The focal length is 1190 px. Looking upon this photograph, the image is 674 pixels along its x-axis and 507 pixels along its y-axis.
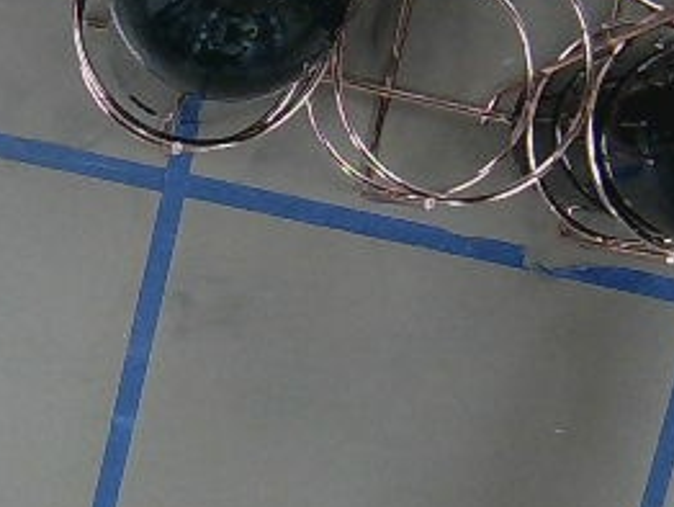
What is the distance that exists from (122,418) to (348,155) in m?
0.147

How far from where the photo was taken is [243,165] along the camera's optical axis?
1.643 ft

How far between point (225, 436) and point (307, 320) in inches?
2.41

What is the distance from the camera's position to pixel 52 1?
48.1 centimetres

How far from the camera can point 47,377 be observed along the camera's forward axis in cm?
49.1

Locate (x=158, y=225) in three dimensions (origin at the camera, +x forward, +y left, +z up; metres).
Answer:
(0.495, 0.075, 0.012)

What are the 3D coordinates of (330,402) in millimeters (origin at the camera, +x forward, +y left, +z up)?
(515, 3, -64)

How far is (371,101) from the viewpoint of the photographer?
510 millimetres

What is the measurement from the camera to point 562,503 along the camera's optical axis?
1.764 feet

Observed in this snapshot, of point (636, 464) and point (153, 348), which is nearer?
point (153, 348)

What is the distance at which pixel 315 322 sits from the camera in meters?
0.511

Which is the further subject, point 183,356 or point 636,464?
point 636,464

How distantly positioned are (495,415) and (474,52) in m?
0.156

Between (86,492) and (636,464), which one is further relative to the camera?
(636,464)

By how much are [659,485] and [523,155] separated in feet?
0.555

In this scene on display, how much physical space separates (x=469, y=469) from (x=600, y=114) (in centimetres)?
18.5

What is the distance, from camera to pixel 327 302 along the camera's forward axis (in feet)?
1.678

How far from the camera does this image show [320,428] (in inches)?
20.26

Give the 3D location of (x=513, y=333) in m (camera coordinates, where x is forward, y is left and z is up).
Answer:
(0.528, -0.075, -0.035)

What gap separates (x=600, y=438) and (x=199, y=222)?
0.660ft

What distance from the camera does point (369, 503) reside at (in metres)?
0.521
